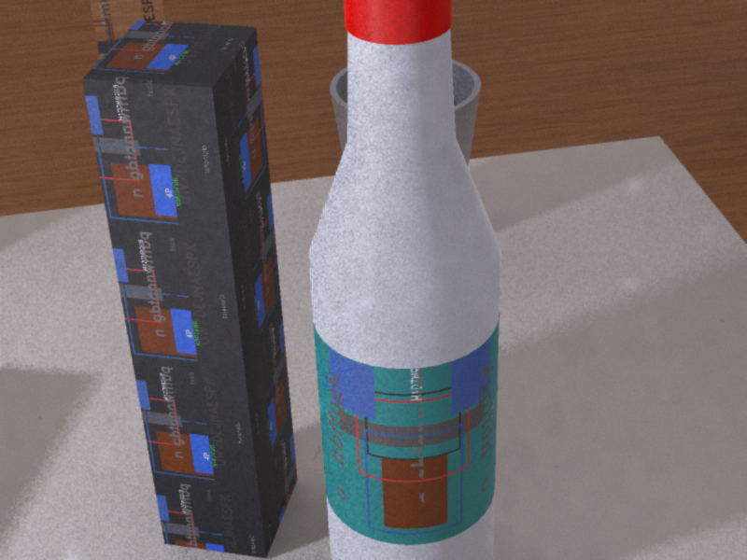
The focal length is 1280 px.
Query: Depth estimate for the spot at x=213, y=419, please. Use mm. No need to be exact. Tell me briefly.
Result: Somewhere near 446 mm.
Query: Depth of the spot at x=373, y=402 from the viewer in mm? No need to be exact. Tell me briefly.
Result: 398 mm.
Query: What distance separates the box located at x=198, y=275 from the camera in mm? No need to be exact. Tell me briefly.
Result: Maybe 412 mm.
